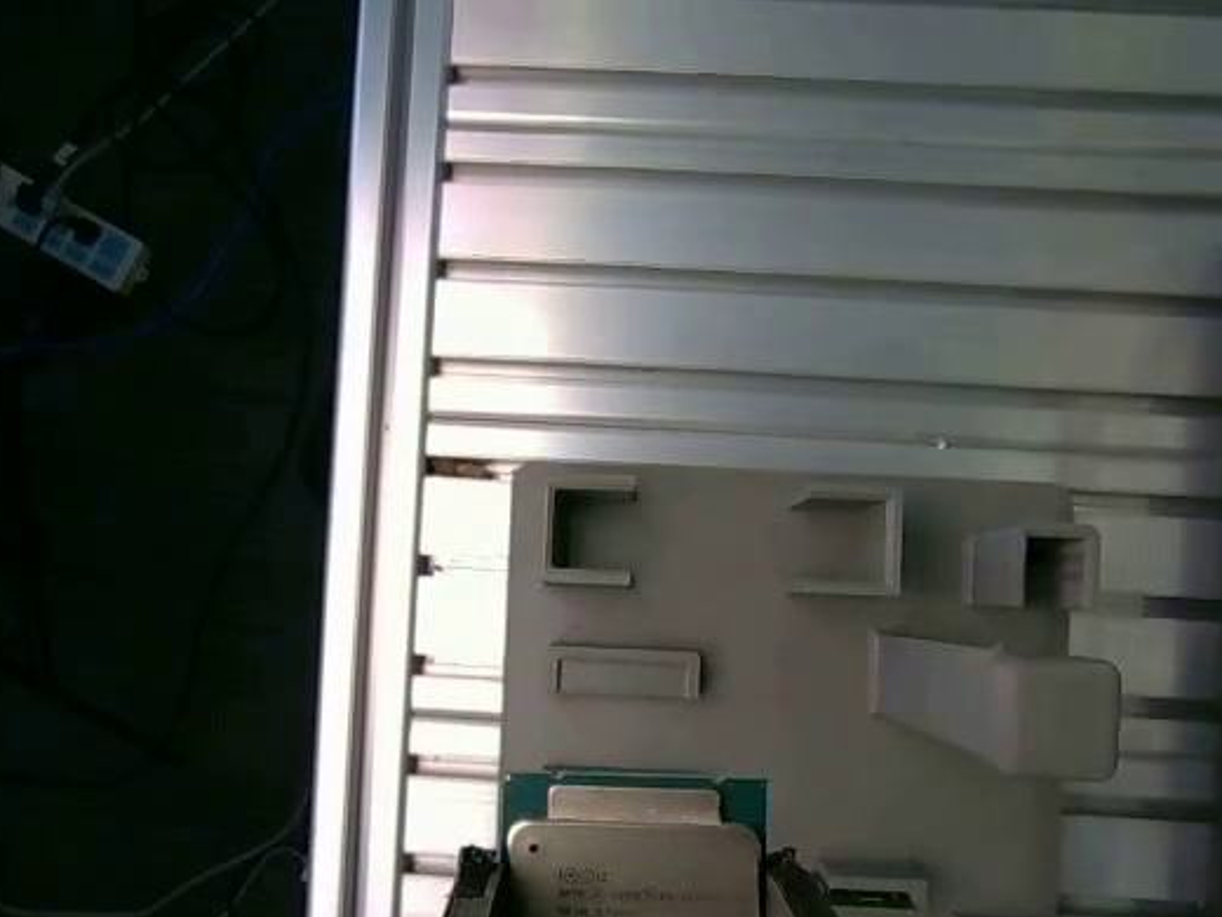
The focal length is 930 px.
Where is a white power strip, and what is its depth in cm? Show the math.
Pixel: (111, 257)
Edge pixels: (49, 255), (77, 206)
Size in pixels = √((77 − 49)² + (255 − 206)²) = 56 px
Real size ≈ 7.5 cm
Distance from the camera = focal length × real size ÷ size in pixels = 930 × 7.5 ÷ 56 = 124.6 cm
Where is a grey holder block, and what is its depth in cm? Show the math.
Pixel: (1037, 715)
Edge pixels: (986, 763), (1000, 648)
Size in pixels = √((1000 − 986)² + (763 − 648)²) = 116 px
Real size ≈ 2.9 cm
Distance from the camera = focal length × real size ÷ size in pixels = 930 × 2.9 ÷ 116 = 23.2 cm
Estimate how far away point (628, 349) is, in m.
0.371
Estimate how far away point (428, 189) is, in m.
0.373
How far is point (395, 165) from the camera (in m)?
0.379
